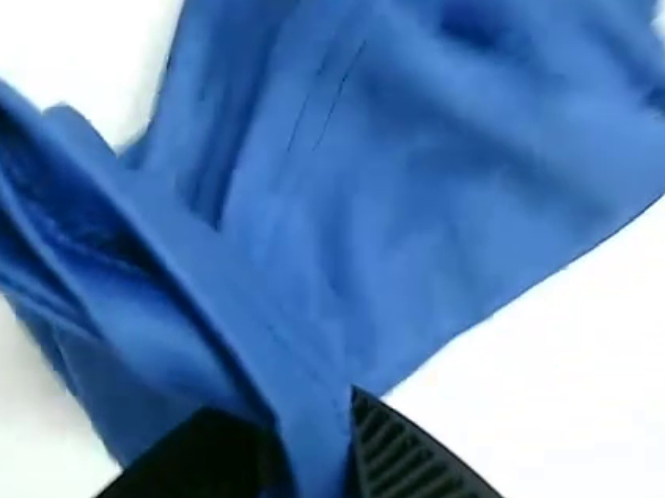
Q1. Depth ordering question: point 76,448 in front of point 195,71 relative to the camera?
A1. No.

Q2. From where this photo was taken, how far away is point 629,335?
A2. 226mm.

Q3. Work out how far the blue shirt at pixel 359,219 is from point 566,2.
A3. 81mm.

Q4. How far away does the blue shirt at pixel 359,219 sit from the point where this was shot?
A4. 207mm.

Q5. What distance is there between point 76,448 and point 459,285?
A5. 144mm.

